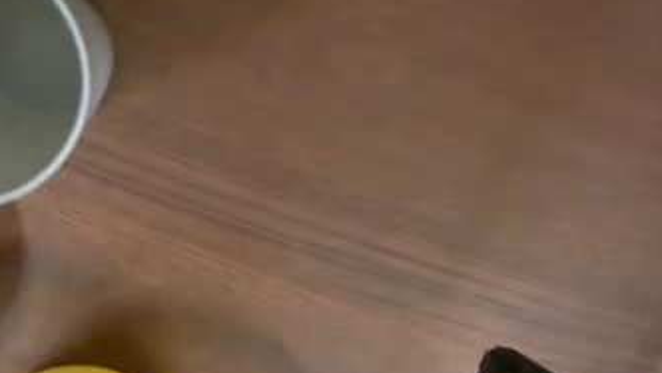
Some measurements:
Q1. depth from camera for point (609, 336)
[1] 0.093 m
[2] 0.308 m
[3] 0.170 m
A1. [2] 0.308 m

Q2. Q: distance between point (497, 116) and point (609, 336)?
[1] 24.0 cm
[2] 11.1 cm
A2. [2] 11.1 cm

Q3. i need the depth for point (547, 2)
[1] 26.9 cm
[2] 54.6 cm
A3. [1] 26.9 cm

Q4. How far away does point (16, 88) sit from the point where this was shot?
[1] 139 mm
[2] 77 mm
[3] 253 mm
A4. [3] 253 mm

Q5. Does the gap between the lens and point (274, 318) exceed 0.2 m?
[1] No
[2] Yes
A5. [2] Yes

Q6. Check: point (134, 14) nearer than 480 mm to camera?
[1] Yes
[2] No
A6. [1] Yes

